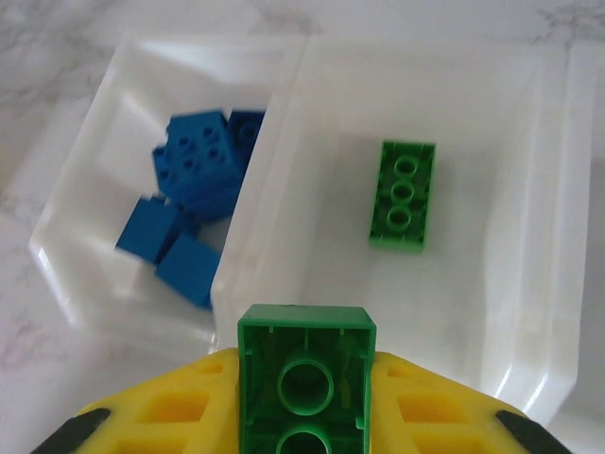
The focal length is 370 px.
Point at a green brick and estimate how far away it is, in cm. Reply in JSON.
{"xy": [402, 200], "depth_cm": 21.2}
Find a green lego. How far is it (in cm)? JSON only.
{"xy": [305, 355], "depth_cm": 8.4}
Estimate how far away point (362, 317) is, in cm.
8.9
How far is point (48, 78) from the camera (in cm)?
35.2
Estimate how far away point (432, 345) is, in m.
0.21
